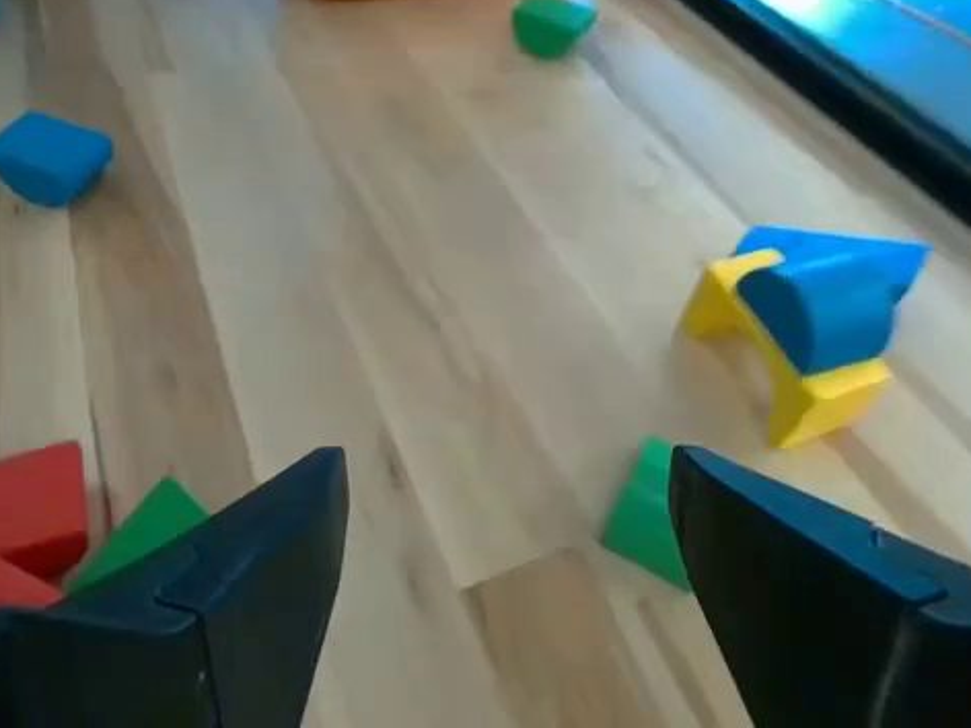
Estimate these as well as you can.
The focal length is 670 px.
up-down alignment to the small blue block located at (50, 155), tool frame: 3.9 cm up
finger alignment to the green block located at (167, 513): 8.4 cm left, 4.1 cm down
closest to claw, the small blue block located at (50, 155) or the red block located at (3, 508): the red block
